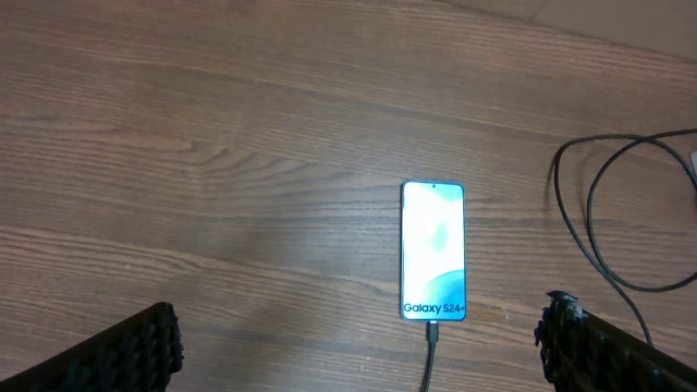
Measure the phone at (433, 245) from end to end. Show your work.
True span ≈ 15.6 cm
Edges: (433, 182), (433, 320)
Span in the image = 320 - 182 = 138 px
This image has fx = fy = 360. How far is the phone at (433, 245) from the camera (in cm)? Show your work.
Depth = focal length · true span / span in the image = 360 · 15.6 / 138 = 40.7 cm
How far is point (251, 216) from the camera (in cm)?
39.2
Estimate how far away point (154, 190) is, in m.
0.38
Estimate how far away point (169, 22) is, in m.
0.42
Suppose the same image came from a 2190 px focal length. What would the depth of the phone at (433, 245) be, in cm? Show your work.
Depth = focal length · true span / span in the image = 2190 · 15.6 / 138 = 247.6 cm
